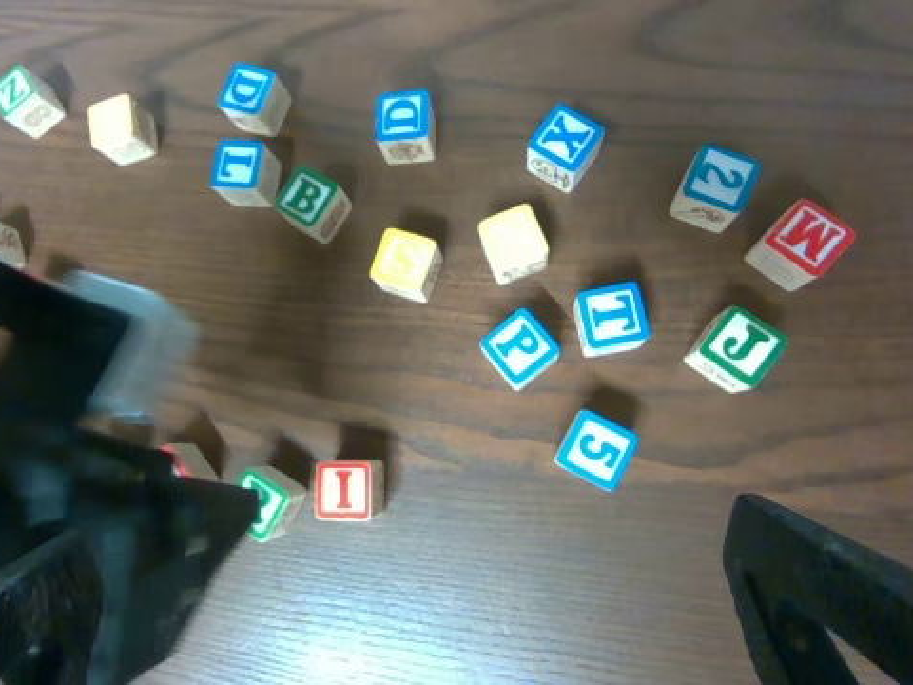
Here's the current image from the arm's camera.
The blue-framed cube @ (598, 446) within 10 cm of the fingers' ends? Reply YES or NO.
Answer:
NO
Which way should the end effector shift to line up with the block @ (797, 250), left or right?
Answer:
Right
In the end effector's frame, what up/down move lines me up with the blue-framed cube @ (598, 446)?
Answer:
10.1 cm down
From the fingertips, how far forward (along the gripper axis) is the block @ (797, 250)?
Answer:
21.7 cm
